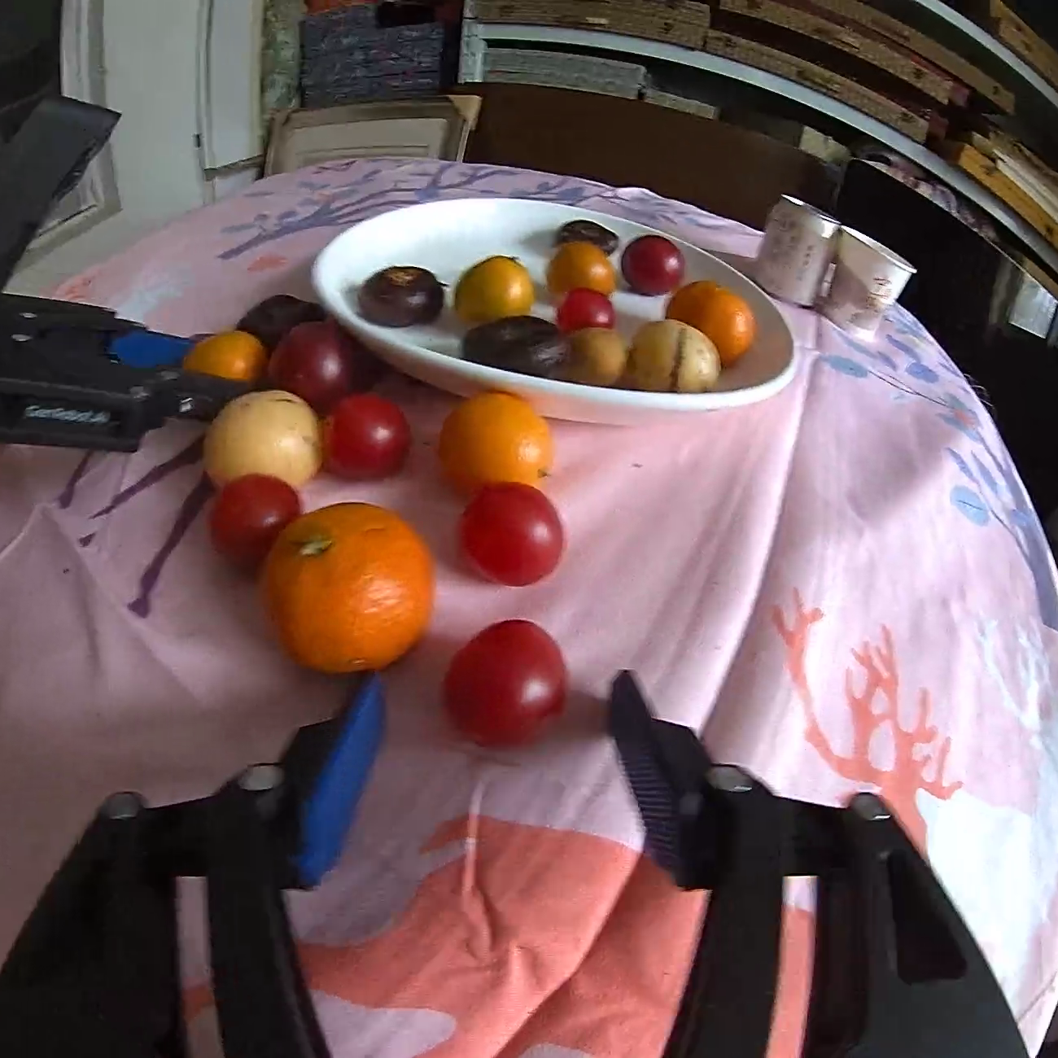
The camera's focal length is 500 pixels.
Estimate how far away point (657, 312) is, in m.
0.261
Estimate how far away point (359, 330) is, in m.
0.169
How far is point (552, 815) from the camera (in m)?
0.110
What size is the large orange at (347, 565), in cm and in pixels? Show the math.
Actual size: about 4.1 cm
Edge pixels: (347, 503), (347, 672)
Apparent size = 672 - 503 = 169 px
